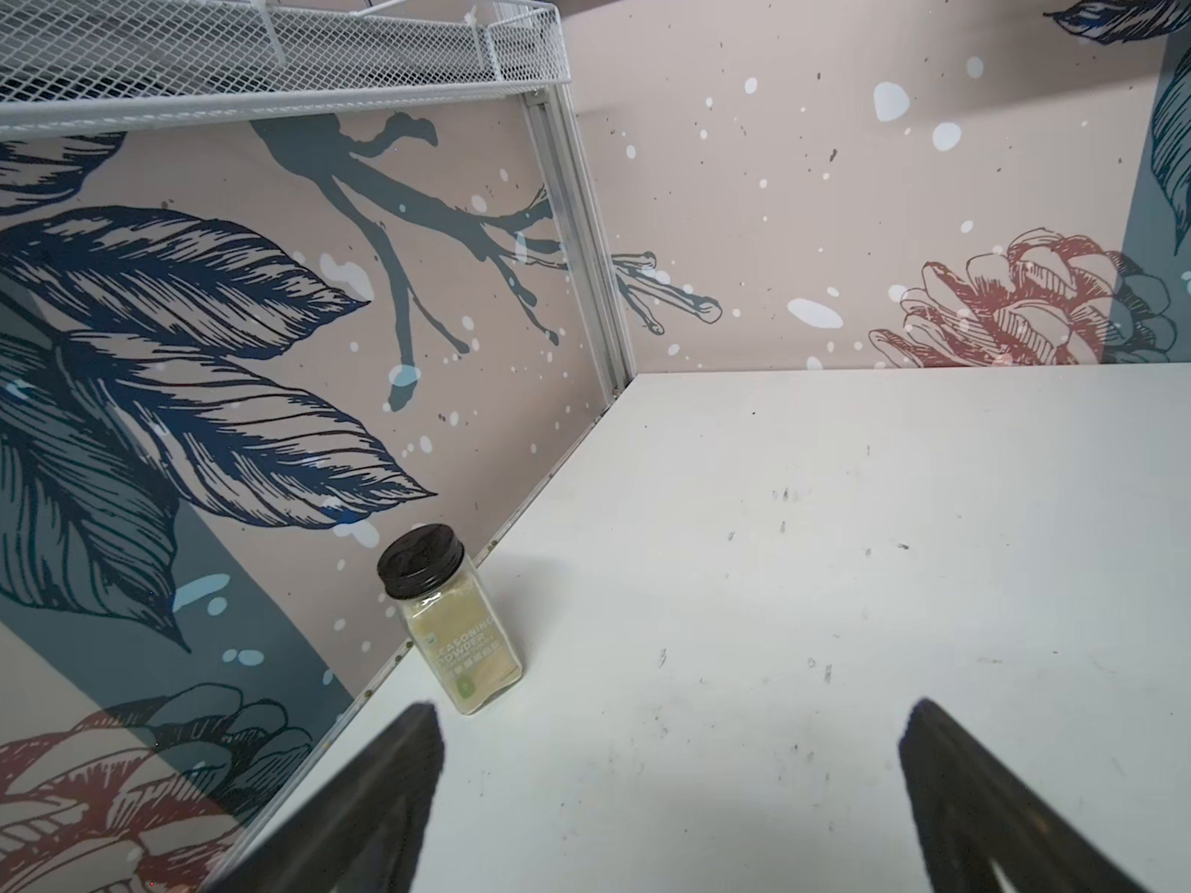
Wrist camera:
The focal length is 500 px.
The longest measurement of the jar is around 0.11 m.
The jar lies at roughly 0.27 m from the camera.
